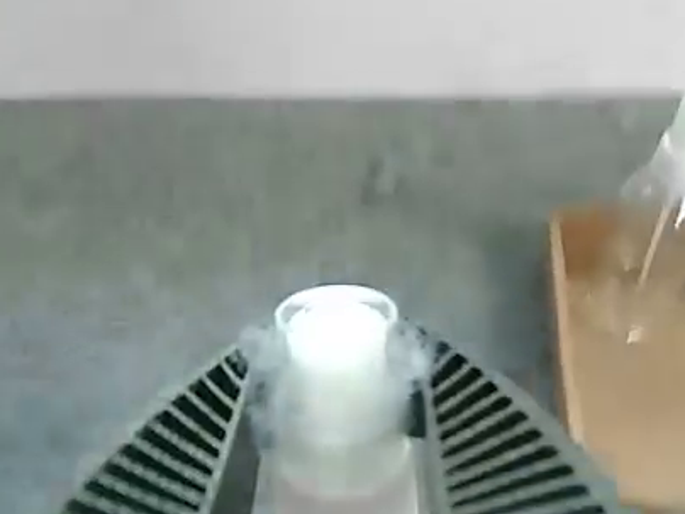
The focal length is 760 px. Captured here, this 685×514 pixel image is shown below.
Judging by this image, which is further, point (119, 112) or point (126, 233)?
point (119, 112)

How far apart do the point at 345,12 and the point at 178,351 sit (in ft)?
0.790

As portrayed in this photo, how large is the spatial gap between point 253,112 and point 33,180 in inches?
6.08

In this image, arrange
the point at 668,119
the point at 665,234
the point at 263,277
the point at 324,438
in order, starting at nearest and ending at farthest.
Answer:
1. the point at 324,438
2. the point at 665,234
3. the point at 263,277
4. the point at 668,119

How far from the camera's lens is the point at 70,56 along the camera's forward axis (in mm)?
534

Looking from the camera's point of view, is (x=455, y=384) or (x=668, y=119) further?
(x=668, y=119)

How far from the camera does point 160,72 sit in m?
0.537

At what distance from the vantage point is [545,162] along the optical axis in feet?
1.582

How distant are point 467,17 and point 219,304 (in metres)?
0.239

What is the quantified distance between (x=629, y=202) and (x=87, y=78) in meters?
0.387

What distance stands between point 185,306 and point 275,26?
0.200 metres

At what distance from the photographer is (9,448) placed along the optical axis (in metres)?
0.374

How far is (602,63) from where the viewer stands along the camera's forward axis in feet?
1.642

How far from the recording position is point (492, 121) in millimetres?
509

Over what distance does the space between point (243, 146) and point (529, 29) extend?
20.0 cm

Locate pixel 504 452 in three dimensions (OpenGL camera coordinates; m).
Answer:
(0.021, -0.025, -0.101)

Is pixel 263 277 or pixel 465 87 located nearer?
pixel 263 277

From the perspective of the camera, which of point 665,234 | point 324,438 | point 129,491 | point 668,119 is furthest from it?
point 668,119

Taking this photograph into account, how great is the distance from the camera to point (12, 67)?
1.788ft

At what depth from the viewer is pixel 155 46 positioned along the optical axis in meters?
0.522

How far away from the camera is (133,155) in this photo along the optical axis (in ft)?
1.675

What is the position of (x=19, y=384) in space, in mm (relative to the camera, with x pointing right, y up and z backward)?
(-169, -66, -398)

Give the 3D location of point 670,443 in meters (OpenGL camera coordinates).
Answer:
(0.149, -0.085, -0.358)
